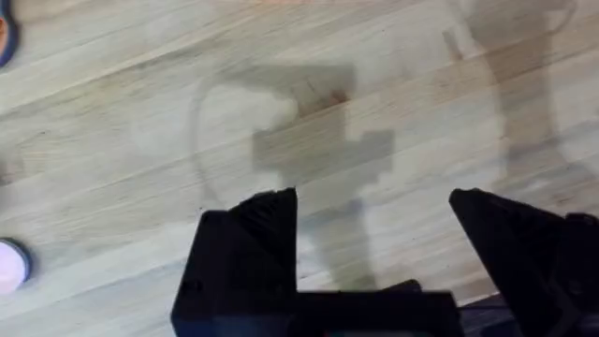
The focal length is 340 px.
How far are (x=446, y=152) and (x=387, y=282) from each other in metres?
0.215

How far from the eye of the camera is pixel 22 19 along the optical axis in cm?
44.0

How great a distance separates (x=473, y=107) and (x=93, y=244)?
1.902 ft

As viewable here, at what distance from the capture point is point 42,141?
468 millimetres

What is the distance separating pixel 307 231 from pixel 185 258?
18.5 cm

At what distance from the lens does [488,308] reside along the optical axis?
522mm

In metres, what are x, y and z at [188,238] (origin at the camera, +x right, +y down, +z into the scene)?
(-0.159, 0.097, 0.500)

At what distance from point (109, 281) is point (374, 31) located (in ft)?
1.713

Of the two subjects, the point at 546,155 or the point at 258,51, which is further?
the point at 546,155

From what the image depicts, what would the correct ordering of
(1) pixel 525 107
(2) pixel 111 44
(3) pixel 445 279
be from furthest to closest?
(3) pixel 445 279, (1) pixel 525 107, (2) pixel 111 44

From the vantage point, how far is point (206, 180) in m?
0.486

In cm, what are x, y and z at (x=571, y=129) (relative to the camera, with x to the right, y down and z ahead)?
(39.5, -6.1, 49.0)

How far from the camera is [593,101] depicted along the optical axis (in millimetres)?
484

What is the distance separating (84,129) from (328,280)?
40.9 cm

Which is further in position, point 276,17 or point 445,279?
point 445,279

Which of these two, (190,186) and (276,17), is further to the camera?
(190,186)

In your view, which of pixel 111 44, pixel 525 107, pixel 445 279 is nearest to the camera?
pixel 111 44

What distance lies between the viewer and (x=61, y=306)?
1.679 ft

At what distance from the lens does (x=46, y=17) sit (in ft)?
1.447

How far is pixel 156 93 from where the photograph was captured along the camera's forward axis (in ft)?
1.516

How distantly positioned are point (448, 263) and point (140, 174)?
47.4 cm

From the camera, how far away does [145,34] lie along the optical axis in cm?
44.9

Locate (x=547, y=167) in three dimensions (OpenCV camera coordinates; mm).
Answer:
(366, -7, 499)
